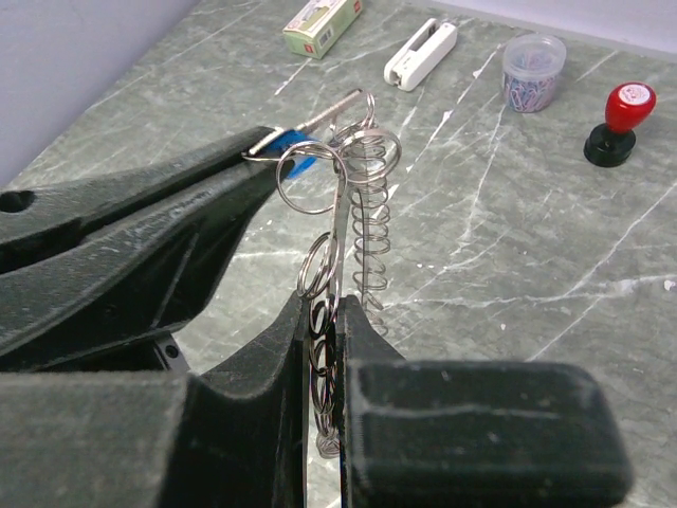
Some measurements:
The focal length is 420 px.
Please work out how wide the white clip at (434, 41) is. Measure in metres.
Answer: 0.045
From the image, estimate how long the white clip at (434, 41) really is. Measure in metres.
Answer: 0.104
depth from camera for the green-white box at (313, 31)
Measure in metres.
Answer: 0.543
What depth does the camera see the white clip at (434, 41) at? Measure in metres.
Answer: 0.499
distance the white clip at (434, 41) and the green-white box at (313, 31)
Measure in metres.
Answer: 0.160
